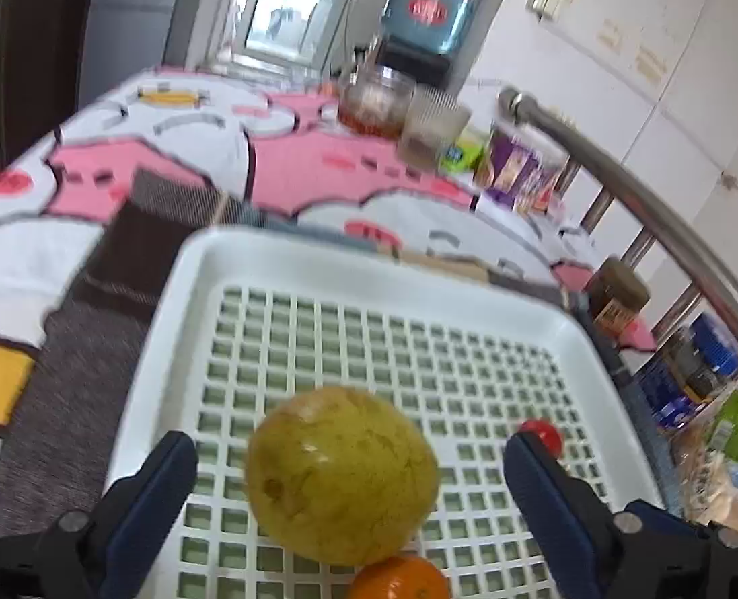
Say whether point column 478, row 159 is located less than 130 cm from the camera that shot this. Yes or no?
Yes
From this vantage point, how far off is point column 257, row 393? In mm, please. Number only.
203
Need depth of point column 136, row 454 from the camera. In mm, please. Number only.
133
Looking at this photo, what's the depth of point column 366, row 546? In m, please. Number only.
0.118
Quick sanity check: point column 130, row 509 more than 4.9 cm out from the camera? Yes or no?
Yes
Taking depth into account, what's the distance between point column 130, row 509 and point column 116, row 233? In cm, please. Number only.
25.5
